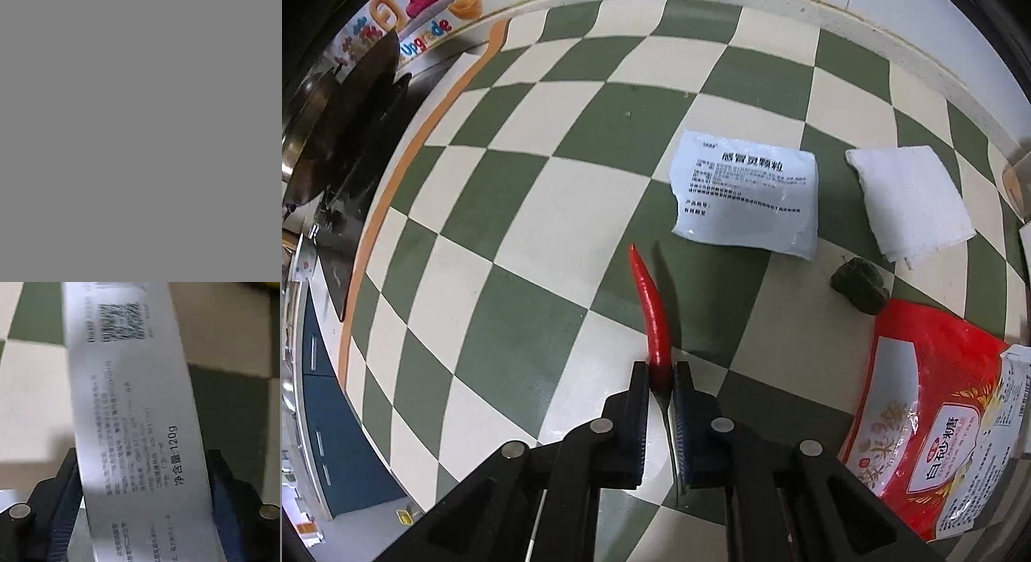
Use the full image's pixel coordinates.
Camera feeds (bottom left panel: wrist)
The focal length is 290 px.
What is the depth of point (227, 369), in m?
0.142
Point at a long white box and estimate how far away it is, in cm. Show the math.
Position in the image: (132, 391)
Edge pixels: (77, 459), (201, 438)
Span in pixels = sqrt((201 - 77)^2 + (459 - 438)^2) = 126 px
Real span ≈ 4.5 cm
Depth = focal length * real span / span in pixels = 290 * 4.5 / 126 = 10.4 cm
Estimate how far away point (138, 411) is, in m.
0.104
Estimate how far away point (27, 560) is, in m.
0.060
